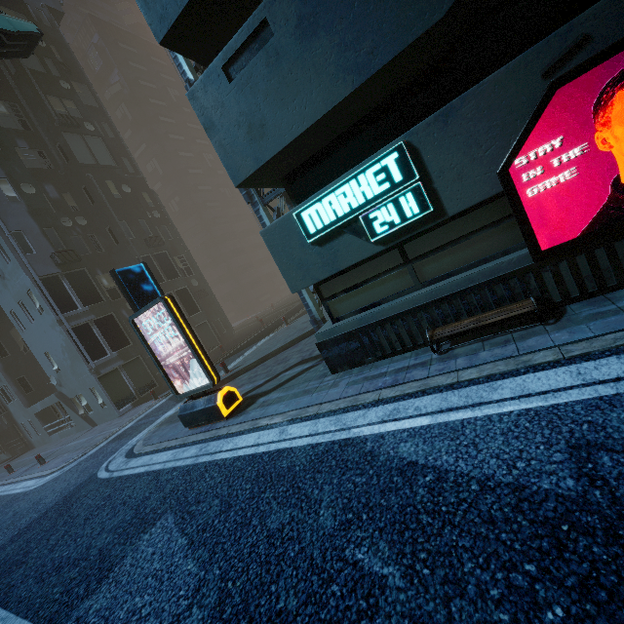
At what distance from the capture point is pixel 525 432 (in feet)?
10.0

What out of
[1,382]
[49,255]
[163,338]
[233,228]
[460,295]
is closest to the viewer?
[460,295]

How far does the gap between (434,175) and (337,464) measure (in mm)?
4536

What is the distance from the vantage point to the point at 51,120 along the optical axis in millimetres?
19875

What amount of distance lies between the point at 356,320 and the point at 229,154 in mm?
4195

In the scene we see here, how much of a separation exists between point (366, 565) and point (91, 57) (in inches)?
2759

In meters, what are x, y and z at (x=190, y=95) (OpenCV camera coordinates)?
(-2.40, -4.28, 6.16)

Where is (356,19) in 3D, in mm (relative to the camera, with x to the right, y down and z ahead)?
(665, -4380, 4680)

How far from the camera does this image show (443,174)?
4898 millimetres

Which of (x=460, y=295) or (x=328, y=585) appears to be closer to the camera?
(x=328, y=585)

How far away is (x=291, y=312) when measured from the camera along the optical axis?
24469mm

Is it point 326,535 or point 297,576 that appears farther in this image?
point 326,535

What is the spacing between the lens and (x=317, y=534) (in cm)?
314

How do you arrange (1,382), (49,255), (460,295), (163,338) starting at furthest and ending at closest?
(1,382) → (49,255) → (163,338) → (460,295)

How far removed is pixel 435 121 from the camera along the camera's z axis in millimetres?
4707

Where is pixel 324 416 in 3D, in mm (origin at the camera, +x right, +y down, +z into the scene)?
(215, 1846, 5496)

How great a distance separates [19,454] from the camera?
24891 mm

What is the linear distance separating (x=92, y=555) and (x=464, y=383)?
632cm

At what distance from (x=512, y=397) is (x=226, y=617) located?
3.62 meters

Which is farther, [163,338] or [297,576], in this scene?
[163,338]

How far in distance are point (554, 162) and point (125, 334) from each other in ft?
69.3

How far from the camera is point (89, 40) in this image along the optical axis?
47844 mm

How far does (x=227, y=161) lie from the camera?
632 cm
